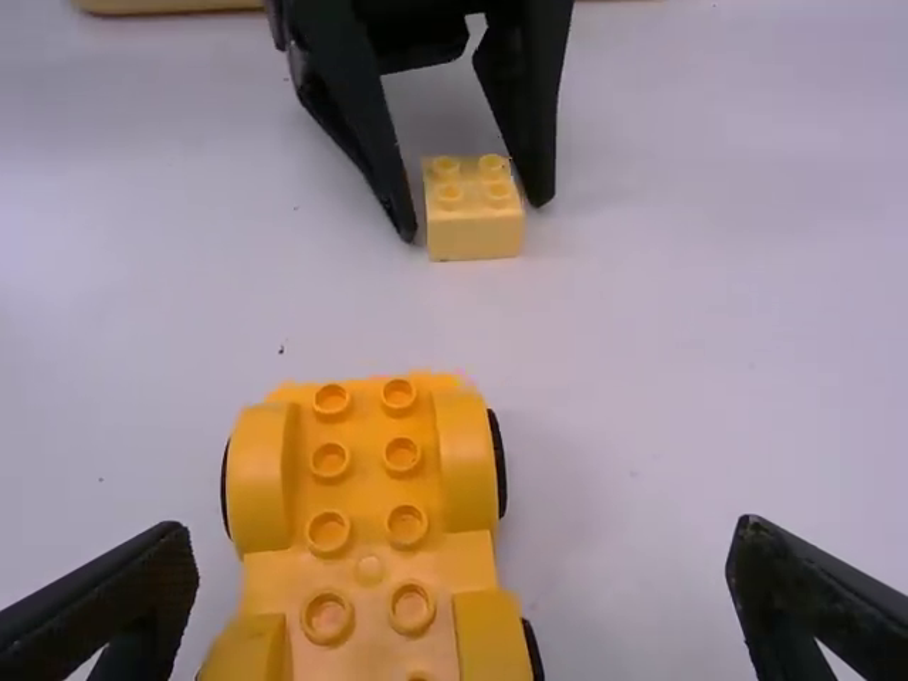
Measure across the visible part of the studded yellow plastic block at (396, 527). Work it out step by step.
Real size ≈ 5.5 cm
Opposite edges: (229, 527), (495, 527)
Size in the image = 495 − 229 = 266 px
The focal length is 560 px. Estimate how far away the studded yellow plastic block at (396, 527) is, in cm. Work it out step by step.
Distance from the camera = focal length × real size ÷ size in the image = 560 × 5.5 ÷ 266 = 11.6 cm
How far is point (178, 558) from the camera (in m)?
0.091
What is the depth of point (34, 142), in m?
0.238
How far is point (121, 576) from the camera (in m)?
0.076
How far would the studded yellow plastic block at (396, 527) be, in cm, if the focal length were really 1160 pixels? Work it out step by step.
Distance from the camera = focal length × real size ÷ size in the image = 1160 × 5.5 ÷ 266 = 24.0 cm
